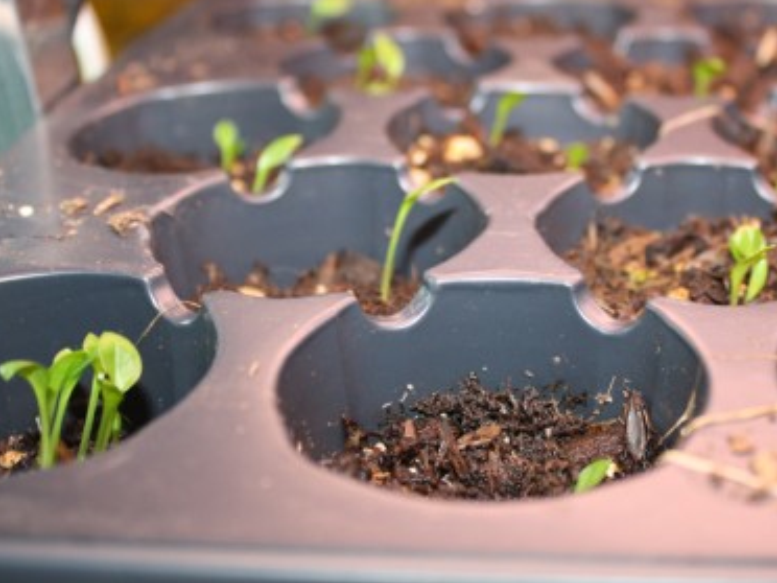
How far should the jaws open to grab the small sprout in soil at <63, 385>? (Unit: cm) -> 1.4 centimetres
Measure longest side of the empty tray cell at <504, 362>. (Unit: cm) -> 5.2 centimetres
Does the small sprout in soil at <63, 385> or the seedling leaf at <402, 228> sit farther from the camera? -> the seedling leaf
How far does the empty tray cell at <504, 362> lie from the point of view of this shot? (Unit: cm) -> 20.0 centimetres
